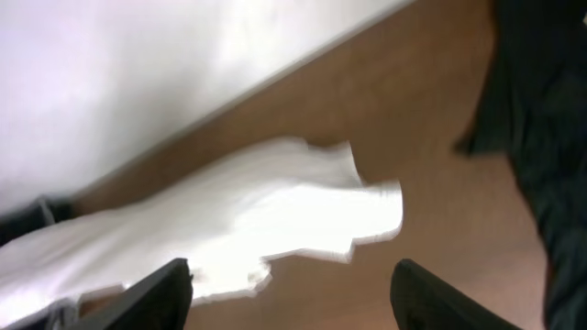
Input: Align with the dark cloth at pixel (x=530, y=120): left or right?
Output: right
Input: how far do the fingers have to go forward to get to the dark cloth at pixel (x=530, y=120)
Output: 30.5 cm
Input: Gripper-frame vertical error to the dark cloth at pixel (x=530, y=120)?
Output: down by 3.7 cm
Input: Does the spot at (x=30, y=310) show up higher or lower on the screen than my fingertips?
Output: lower
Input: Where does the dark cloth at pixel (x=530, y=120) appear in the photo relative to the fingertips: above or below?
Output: above
